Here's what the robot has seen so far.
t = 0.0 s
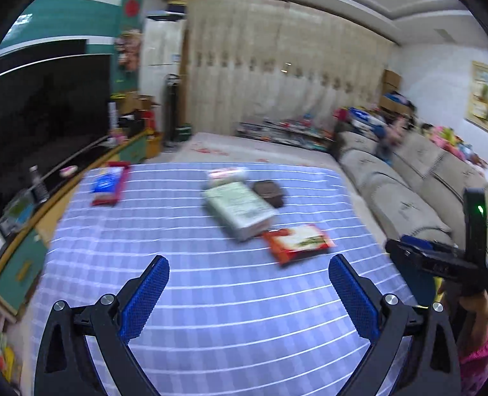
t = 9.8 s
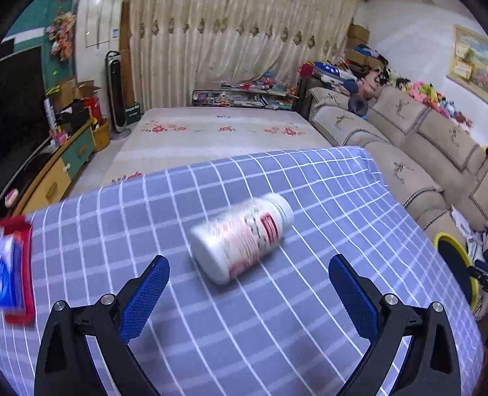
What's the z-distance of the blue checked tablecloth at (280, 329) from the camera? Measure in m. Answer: 0.12 m
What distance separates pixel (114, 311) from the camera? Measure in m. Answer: 0.06 m
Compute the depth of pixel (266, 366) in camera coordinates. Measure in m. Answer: 0.10 m
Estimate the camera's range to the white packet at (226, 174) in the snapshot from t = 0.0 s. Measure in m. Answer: 0.38 m
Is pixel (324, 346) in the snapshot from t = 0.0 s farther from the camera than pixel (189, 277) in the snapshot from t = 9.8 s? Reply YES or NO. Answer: YES
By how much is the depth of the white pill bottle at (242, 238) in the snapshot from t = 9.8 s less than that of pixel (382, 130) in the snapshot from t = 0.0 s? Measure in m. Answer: 1.70 m
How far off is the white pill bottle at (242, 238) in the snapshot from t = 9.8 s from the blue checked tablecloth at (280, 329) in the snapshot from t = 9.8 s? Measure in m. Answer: 0.08 m
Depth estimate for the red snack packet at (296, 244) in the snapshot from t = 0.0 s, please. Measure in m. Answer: 0.28 m
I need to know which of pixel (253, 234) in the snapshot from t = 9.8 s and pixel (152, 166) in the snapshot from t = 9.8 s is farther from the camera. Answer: pixel (152, 166) in the snapshot from t = 9.8 s
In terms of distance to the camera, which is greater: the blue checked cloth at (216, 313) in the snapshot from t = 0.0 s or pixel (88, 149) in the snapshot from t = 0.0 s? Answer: pixel (88, 149) in the snapshot from t = 0.0 s
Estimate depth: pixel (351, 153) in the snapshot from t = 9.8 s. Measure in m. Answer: 0.29 m
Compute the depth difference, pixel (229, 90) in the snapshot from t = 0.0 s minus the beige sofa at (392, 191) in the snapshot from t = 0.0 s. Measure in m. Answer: 1.29 m
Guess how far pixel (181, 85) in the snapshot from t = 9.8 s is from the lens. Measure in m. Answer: 2.09 m
